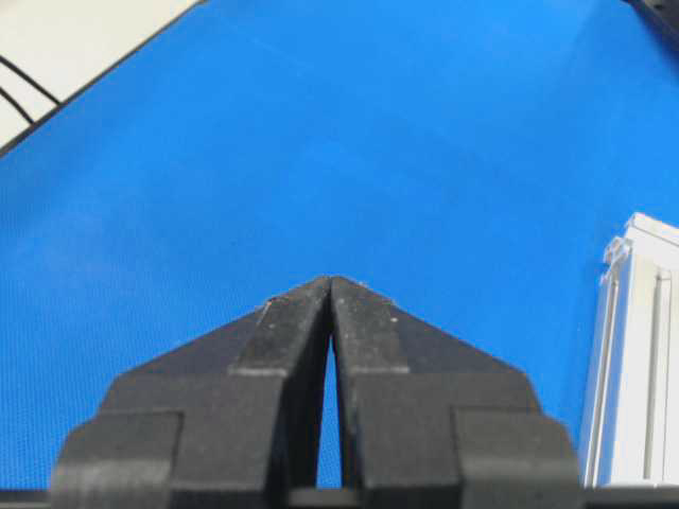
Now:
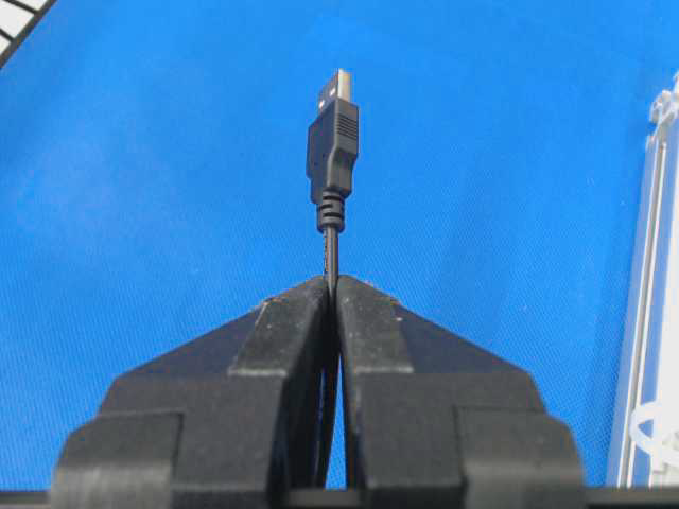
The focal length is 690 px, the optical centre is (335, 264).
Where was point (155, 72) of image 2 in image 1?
[162, 166]
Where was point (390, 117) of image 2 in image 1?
[373, 231]
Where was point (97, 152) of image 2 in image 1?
[98, 227]
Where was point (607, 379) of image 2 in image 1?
hidden
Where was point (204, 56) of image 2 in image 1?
[208, 159]
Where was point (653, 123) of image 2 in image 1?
[606, 264]
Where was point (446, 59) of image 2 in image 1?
[425, 189]
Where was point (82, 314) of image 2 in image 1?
[62, 372]
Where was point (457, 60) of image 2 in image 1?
[435, 192]
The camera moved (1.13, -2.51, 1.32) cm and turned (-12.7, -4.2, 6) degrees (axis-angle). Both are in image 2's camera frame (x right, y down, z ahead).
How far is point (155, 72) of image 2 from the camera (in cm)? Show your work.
In image 1: (162, 166)
Lens distortion: small
Without the rotation = (162, 166) rotated by (12.7, 4.2, -6) degrees = (189, 23)
Parallax in y = 23 - 72 = -49 px
Pixels from centre = 23 - 264 = -241 px
Depth = (focal length * move down - pixels from centre * move ahead) / parallax = (690 * (-2.51) - (-241) * 1.32) / (-49) = (-1731.9 - (-318.12)) / (-49) = -1413.78 / (-49) = 28.9 cm
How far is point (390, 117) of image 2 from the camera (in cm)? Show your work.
In image 1: (373, 231)
Lens distortion: small
Without the rotation = (373, 231) rotated by (12.7, 4.2, -6) degrees = (414, 66)
Parallax in y = 66 - 117 = -51 px
Pixels from centre = 66 - 264 = -198 px
Depth = (focal length * move down - pixels from centre * move ahead) / parallax = (690 * (-2.51) - (-198) * 1.32) / (-51) = (-1731.9 - (-261.36)) / (-51) = -1470.54 / (-51) = 28.8 cm
